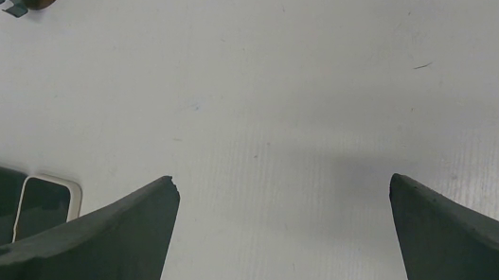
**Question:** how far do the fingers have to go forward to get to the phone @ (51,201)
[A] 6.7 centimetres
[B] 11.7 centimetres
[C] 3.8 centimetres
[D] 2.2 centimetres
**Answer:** B

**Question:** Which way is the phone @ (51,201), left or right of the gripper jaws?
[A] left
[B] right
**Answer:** A

